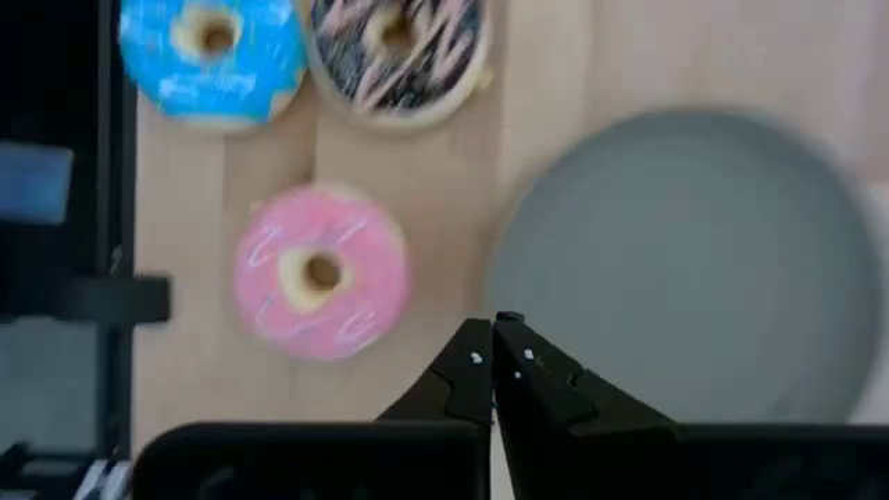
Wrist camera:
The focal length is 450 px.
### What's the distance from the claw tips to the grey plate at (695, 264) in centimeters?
17.3 centimetres.

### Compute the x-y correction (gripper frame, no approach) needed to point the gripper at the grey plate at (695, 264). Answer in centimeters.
Right 11.9 centimetres and down 3.3 centimetres.

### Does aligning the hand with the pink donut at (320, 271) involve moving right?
No.

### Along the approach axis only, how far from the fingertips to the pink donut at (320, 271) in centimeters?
Approximately 10.9 centimetres.

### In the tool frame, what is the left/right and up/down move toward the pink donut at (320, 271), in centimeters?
Left 7.4 centimetres and down 3.1 centimetres.

